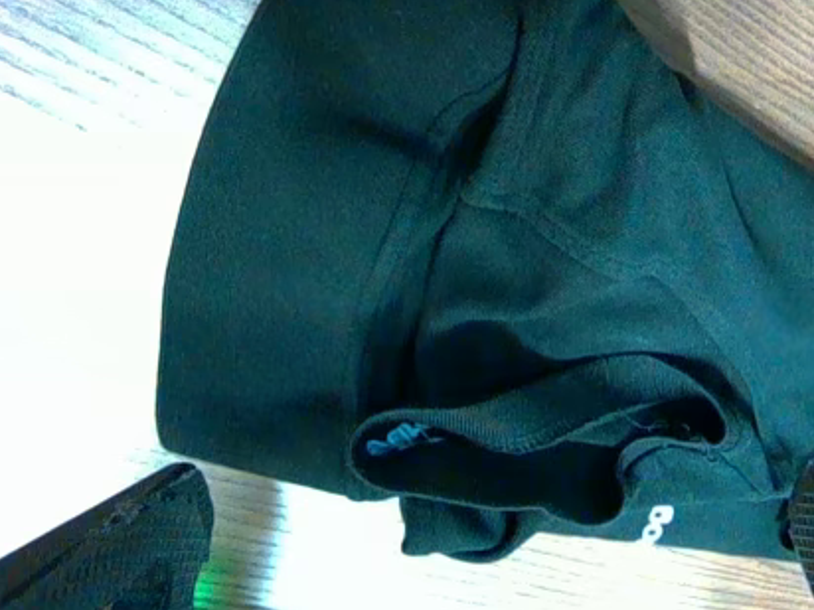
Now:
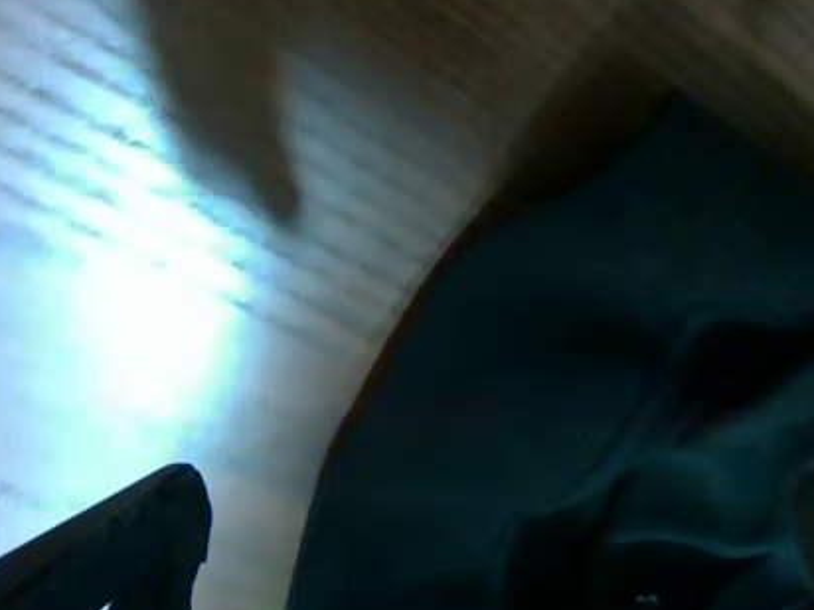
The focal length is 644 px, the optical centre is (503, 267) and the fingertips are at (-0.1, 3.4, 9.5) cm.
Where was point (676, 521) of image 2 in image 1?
[477, 298]
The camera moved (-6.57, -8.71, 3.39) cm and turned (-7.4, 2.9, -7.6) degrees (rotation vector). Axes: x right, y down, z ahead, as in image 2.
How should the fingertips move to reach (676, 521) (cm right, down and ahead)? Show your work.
Same point in image 1: (477, 298)
Lens distortion: small
With the camera's turn undone = (477, 298) rotated by (7.4, -2.9, 7.6) degrees = (446, 209)
Disparity in y = 209 - 521 = -312 px
Pixels from centre = 209 - 267 = -58 px
Depth = (focal length × move down - pixels from centre × move ahead) / disparity = (644 × (-8.71) - (-58) × 3.39) / (-312) = (-5609.24 - (-196.62)) / (-312) = -5412.62 / (-312) = 17.3 cm
Right of the camera = (x - centre x) × depth / focal length = (676 - 503) × 17.3 / 644 = 4.6 cm
Down from the camera = (y - centre y) × depth / focal length = (521 - 267) × 17.3 / 644 = 6.8 cm
Offset = (right, down, depth) - fingertips = (4.6, 6.8, 17.3) - (-0.1, 3.4, 9.5) = (4.7, 3.4, 7.8) cm
Between the fingers? no
